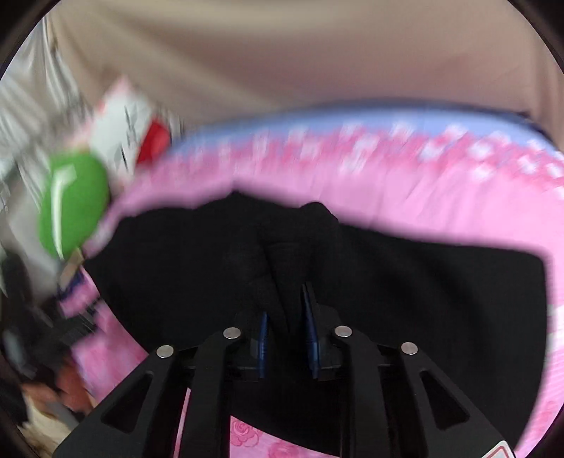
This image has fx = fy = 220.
Where in the image do you see the black pants, and how far from the camera (in cm)?
Answer: (405, 299), 13.4 cm
